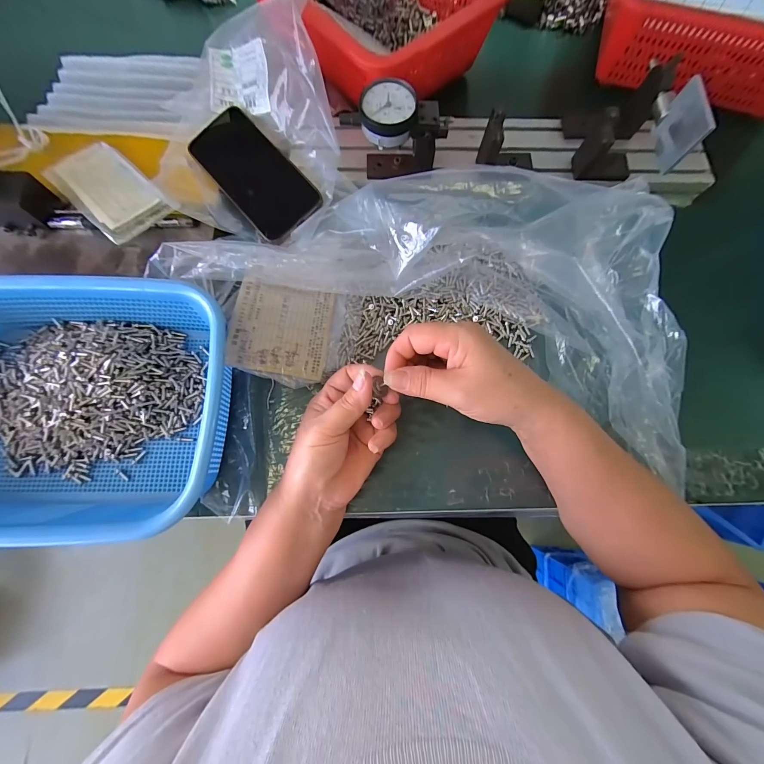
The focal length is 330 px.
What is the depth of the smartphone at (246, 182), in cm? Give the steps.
Edge pixels: (206, 126), (300, 224)
True span across the view ≈ 14.9 cm
Span in pixels = √((300 - 206)² + (224 - 126)²) = 136 px
Depth = focal length × true span / span in pixels = 330 × 14.9 / 136 = 36.2 cm
